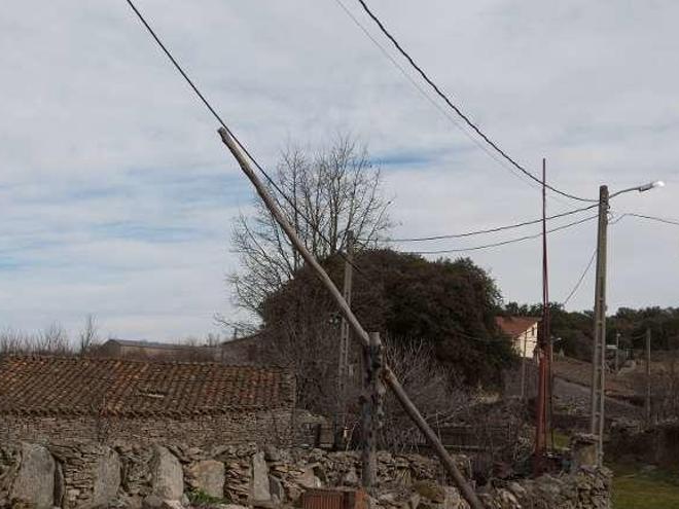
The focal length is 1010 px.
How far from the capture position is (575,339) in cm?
7803

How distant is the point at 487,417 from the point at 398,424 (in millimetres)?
2353

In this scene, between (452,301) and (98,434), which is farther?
(452,301)

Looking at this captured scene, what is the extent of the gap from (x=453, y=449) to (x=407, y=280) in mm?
17017

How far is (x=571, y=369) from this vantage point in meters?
64.3

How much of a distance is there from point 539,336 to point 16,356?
587 inches

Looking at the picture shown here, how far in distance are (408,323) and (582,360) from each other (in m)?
38.7

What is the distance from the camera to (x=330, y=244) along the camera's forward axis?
33.6m

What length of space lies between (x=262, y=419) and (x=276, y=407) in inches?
17.9

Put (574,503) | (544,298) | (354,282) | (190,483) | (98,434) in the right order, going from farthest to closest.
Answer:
(354,282) → (98,434) → (544,298) → (574,503) → (190,483)

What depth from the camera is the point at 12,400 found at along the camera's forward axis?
84.0ft

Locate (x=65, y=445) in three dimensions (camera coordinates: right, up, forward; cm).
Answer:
(-290, -203, 1057)

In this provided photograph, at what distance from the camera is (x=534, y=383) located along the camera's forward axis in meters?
54.8

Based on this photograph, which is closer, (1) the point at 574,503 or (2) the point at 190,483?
(2) the point at 190,483

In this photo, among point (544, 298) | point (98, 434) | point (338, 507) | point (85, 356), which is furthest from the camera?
point (85, 356)

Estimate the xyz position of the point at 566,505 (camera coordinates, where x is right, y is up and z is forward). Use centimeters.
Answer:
(340, -377, 1533)

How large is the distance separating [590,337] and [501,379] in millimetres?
39314

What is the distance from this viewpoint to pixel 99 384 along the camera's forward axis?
89.9 feet

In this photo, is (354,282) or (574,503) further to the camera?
(354,282)

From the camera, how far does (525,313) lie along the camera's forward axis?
7364 centimetres

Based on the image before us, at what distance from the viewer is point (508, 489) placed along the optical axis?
14042 mm

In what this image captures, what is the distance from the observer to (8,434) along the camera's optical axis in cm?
2459

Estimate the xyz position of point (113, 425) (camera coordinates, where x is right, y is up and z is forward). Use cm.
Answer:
(-565, -427, 2505)
